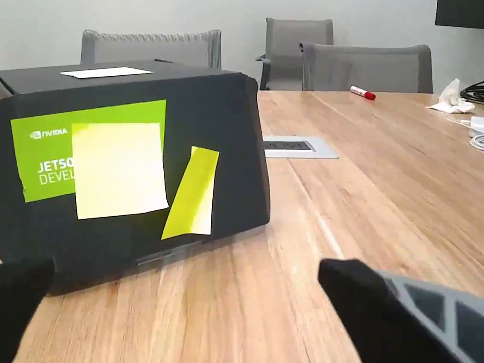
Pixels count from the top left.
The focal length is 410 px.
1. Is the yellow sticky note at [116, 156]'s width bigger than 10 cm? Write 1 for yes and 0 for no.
0
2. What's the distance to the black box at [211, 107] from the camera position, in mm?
381
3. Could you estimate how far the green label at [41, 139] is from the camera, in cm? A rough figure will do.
31
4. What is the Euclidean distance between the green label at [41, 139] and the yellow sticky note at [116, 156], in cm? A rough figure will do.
6
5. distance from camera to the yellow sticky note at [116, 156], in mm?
338
